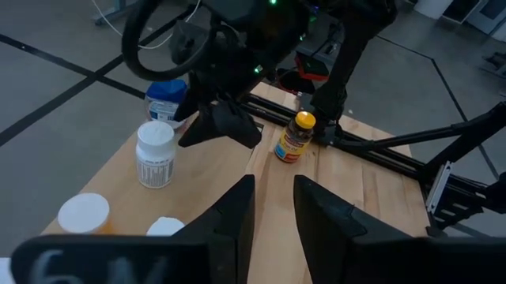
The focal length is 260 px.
<question>After rotating the image 180 degrees, would the round white cap at (166, 226) be shown higher than the white bottle at (155, 149)?</question>
<answer>yes</answer>
<question>Ignoring the half of the frame that the white bottle at (155, 149) is in, which half remains to look at, right or left?</question>
<answer>right</answer>
